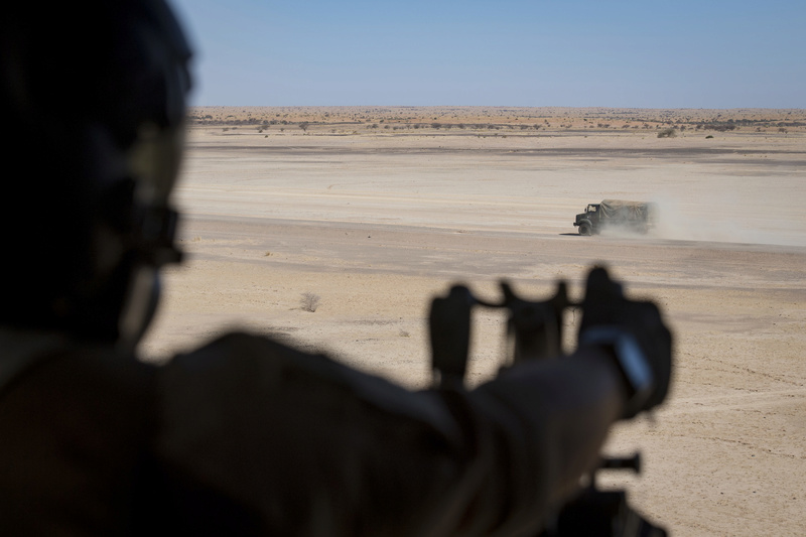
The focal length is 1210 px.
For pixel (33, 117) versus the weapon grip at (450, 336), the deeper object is the weapon grip at (450, 336).
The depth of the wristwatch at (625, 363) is 103.7 cm.
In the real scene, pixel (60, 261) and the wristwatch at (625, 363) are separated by 48.0 cm, point to point.
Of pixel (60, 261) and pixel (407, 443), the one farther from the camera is pixel (60, 261).
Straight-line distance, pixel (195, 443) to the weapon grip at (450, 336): 51.4 cm.
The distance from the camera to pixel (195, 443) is 81.7 cm.
